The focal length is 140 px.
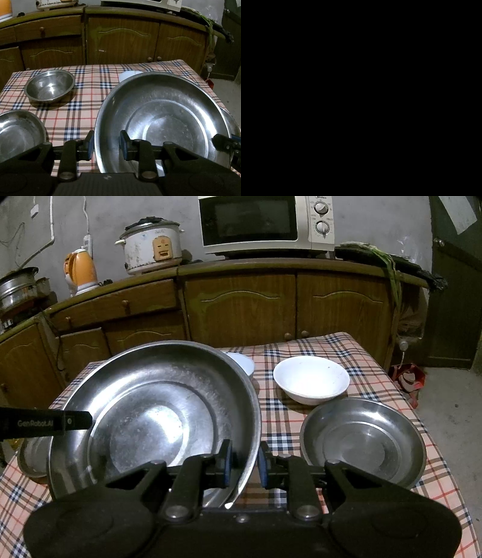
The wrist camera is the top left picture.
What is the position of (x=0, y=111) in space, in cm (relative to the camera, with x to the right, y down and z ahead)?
(-39.2, 4.4, 33.3)

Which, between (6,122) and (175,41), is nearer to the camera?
(6,122)

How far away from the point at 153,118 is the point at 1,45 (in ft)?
2.945

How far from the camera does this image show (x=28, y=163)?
0.058 metres

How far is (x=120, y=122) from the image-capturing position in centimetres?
18.7

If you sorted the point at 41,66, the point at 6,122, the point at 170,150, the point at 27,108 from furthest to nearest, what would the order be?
the point at 41,66
the point at 27,108
the point at 6,122
the point at 170,150

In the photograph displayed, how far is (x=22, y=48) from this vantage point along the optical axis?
2.021 feet

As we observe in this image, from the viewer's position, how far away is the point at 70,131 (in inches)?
13.33

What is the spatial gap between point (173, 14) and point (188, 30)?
154 mm

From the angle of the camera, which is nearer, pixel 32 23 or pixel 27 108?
pixel 27 108

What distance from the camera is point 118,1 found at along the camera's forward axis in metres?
0.618

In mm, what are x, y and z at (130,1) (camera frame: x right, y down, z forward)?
(63, -519, 625)

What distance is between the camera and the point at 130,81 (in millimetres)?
200

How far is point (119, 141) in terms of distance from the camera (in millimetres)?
172

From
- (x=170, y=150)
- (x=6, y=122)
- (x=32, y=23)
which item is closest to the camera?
(x=170, y=150)

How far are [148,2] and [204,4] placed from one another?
0.850m

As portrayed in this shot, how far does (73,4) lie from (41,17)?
27.4 cm

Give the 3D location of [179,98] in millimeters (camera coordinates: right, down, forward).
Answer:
(101, 0, 226)

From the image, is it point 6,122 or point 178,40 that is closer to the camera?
point 6,122

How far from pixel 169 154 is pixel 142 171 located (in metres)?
0.028

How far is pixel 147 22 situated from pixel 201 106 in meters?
0.590

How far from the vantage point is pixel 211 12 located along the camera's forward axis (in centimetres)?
89.4

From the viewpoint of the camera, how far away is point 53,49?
66.9 cm
